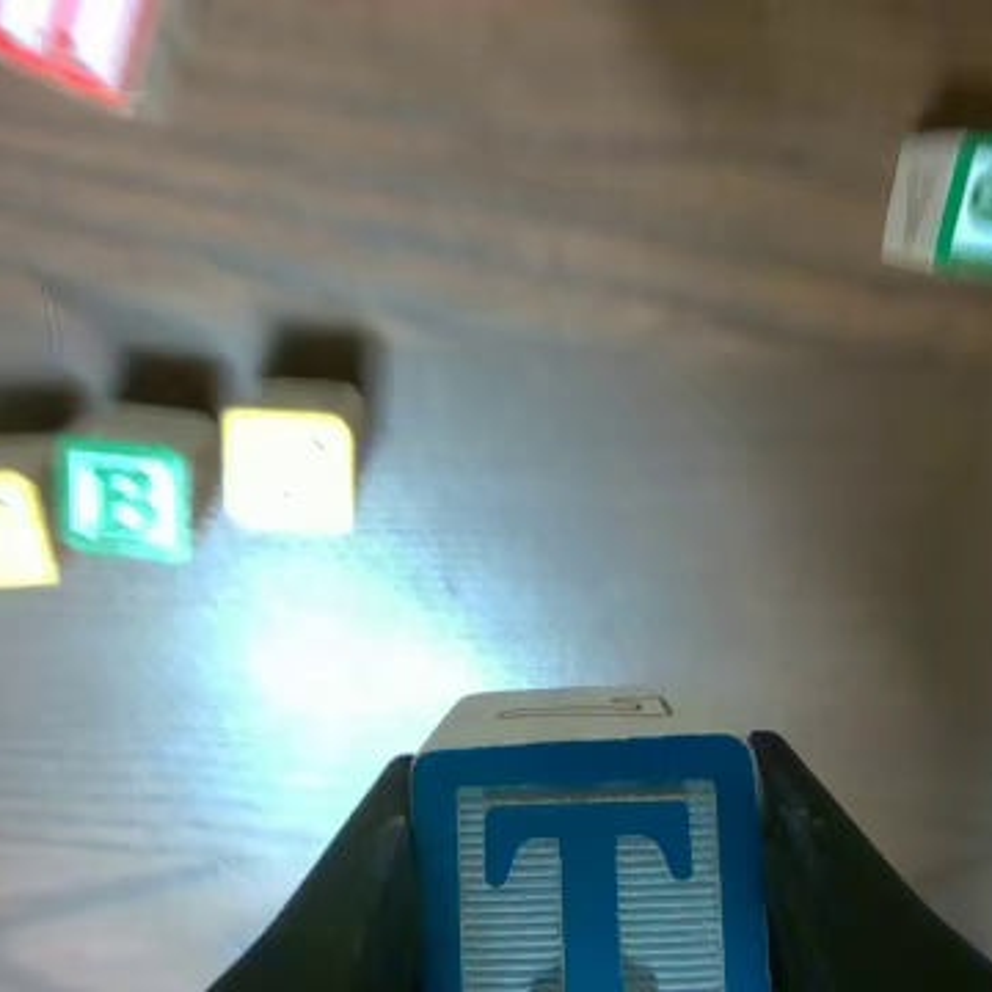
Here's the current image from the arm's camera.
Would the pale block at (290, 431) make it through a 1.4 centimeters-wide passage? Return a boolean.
false
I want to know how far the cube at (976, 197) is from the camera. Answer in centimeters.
about 21.6 centimeters
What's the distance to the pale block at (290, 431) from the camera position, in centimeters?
about 22.0 centimeters
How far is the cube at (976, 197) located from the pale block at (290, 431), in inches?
about 7.0 inches
